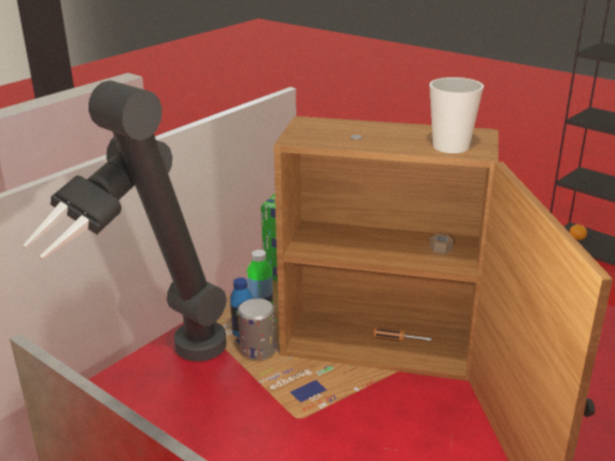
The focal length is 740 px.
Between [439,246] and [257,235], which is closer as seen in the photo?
[439,246]

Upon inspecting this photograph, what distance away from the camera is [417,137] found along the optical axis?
1.35 m

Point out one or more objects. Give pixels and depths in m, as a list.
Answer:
- can (256,329): 1.486 m
- nut (441,243): 1.428 m
- screwdriver (393,334): 1.557 m
- cup (453,112): 1.242 m

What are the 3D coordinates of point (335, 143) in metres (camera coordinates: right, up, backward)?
(0.050, 0.156, -1.329)

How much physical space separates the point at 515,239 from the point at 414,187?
1.081 feet

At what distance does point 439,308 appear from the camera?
5.215 ft

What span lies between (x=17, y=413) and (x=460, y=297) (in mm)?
1017

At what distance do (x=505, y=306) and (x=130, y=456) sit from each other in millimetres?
658

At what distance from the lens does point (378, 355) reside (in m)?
1.52

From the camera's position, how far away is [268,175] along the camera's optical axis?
2.11 m

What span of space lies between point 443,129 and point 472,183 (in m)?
0.21

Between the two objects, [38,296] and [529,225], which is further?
[38,296]

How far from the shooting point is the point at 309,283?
5.360 feet

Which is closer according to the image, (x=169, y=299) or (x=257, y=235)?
(x=169, y=299)

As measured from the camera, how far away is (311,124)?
1420 mm

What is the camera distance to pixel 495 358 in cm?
130.6

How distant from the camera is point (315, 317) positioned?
1.65m

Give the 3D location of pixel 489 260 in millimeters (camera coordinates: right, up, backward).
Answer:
(320, -52, -1305)
